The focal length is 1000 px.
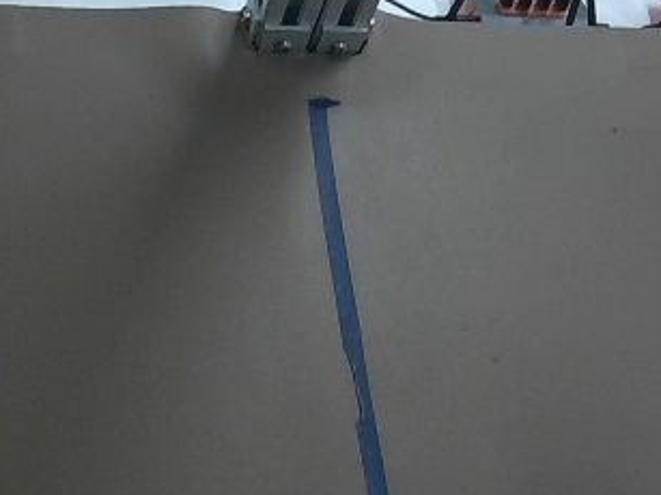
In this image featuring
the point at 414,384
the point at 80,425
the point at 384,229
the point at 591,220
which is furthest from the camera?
the point at 591,220

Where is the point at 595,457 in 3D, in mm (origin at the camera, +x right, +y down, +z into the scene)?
(132, 104, 504)

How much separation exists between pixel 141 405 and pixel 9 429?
0.185 feet

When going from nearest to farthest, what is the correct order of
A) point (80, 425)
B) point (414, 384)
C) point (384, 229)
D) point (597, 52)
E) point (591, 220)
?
point (80, 425) → point (414, 384) → point (384, 229) → point (591, 220) → point (597, 52)

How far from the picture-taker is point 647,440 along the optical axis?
0.515 meters

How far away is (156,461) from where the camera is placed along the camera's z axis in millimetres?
452

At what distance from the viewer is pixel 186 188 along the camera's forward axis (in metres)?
0.514

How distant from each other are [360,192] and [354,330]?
7.9 cm

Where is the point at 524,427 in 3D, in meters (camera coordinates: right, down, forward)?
(0.096, 0.089, 0.502)

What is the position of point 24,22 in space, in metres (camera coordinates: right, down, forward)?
(-0.163, -0.120, 0.531)

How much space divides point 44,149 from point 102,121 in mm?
33

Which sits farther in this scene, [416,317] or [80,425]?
[416,317]

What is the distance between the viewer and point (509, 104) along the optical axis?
589mm

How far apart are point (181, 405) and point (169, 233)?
0.088 meters

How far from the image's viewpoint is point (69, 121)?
0.514m

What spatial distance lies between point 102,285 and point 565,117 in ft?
0.953

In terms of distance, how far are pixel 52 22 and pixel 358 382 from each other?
9.89 inches

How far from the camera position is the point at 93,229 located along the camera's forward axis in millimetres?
492

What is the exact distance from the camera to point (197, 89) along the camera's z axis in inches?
21.25

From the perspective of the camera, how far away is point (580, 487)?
0.495 meters

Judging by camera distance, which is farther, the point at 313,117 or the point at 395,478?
the point at 313,117

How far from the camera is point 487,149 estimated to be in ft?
1.874

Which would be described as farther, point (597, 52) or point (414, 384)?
point (597, 52)
